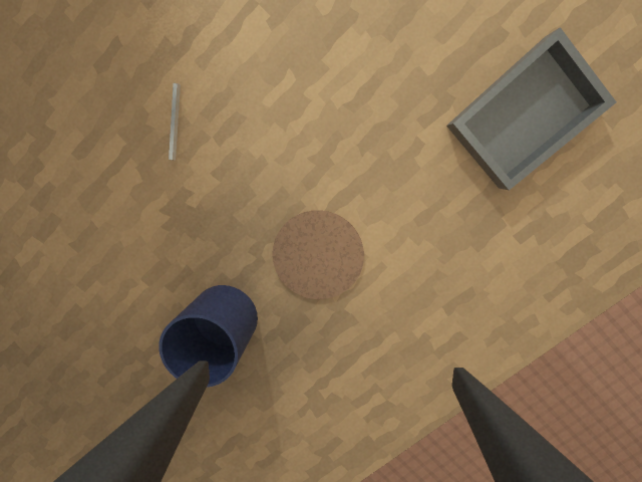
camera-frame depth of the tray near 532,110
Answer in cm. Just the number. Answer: 33.8
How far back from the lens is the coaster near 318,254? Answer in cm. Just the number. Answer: 38.4
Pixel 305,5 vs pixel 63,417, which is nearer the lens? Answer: pixel 305,5
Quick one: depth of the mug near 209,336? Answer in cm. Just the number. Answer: 41.7
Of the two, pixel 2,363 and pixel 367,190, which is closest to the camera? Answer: pixel 367,190
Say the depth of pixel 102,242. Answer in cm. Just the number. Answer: 40.3
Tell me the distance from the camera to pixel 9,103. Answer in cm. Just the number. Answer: 37.3
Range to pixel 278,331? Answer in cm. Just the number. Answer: 41.4
